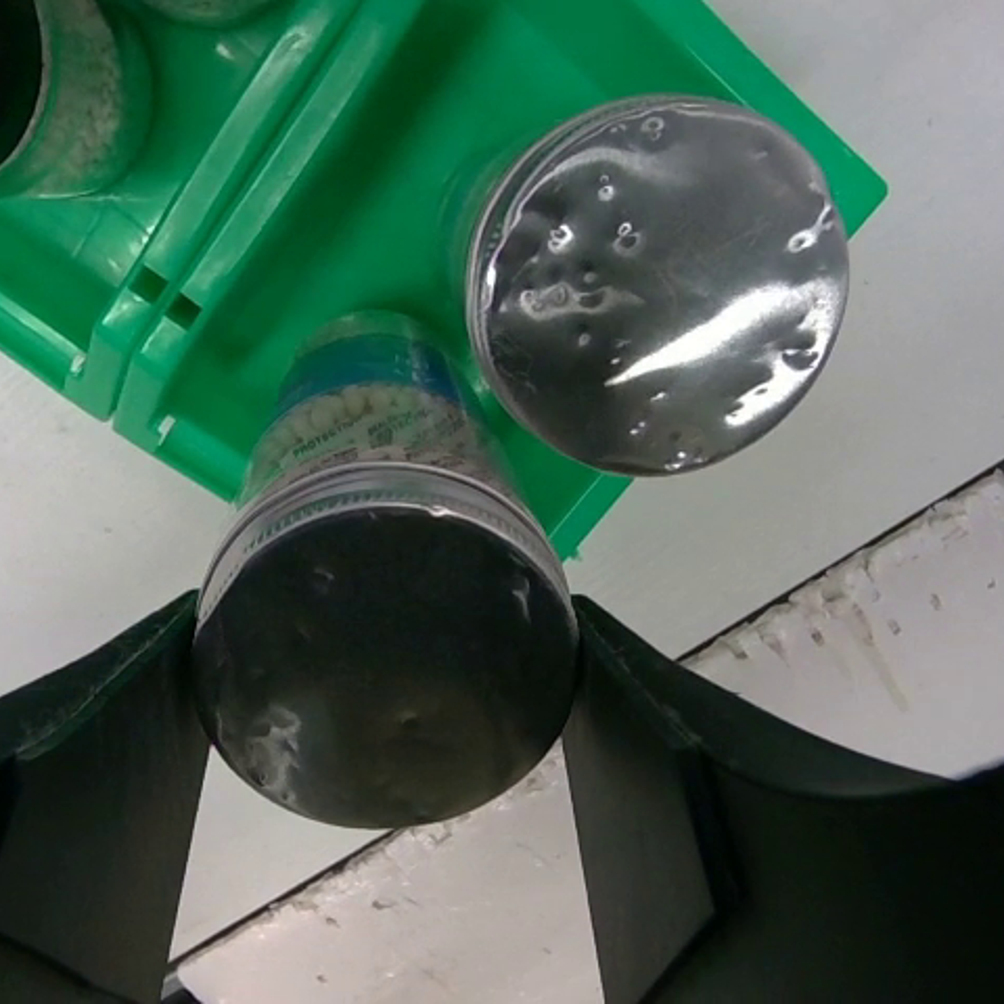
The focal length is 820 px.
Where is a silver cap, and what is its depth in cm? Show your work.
Position in the image: (659, 266)
Edge pixels: (469, 285), (846, 285)
Apparent size = 846 - 469 = 377 px
True size: about 5.6 cm
Distance = focal length * true size / apparent size = 820 * 5.6 / 377 = 12.2 cm
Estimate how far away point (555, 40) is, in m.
0.226
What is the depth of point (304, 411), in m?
0.156
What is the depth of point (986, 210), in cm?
26.4
